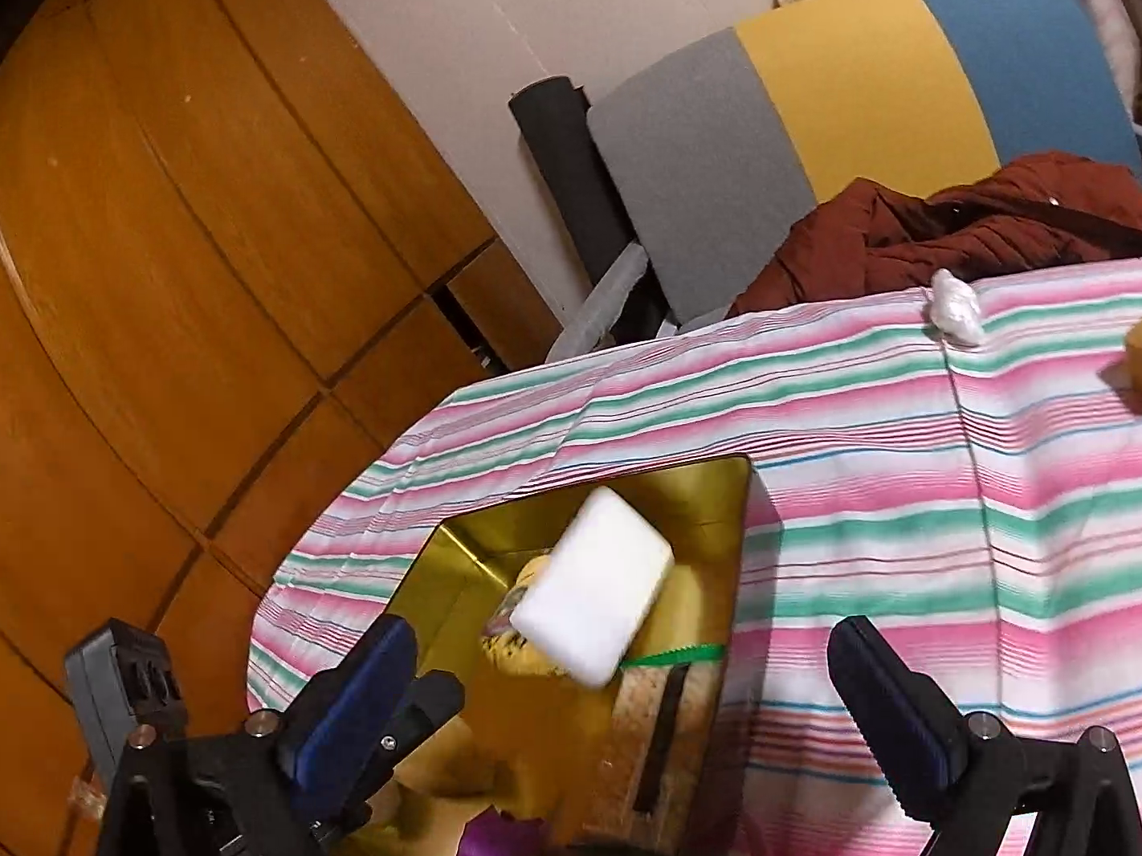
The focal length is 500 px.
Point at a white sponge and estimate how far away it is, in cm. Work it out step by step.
Pixel: (585, 607)
Edge pixels: (552, 660), (644, 520)
Apparent size = sqrt((644 - 552)^2 + (660 - 520)^2) = 168 px
Actual size: about 8.4 cm
Depth = focal length * actual size / apparent size = 500 * 8.4 / 168 = 25.0 cm
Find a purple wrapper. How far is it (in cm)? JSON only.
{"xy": [501, 846], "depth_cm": 16.3}
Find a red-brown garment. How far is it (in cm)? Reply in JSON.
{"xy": [875, 226], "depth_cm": 46.5}
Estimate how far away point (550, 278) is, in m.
1.418
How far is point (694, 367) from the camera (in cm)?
44.0
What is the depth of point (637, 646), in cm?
26.1
